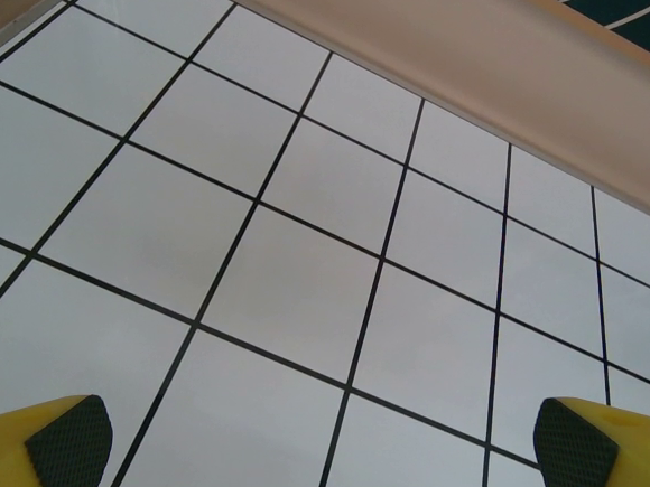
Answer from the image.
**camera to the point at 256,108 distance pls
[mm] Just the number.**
359

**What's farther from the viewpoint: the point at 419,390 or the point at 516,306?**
point at 516,306

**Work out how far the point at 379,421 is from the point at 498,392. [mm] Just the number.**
94

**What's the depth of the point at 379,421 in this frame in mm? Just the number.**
264

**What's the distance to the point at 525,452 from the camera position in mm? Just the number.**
286

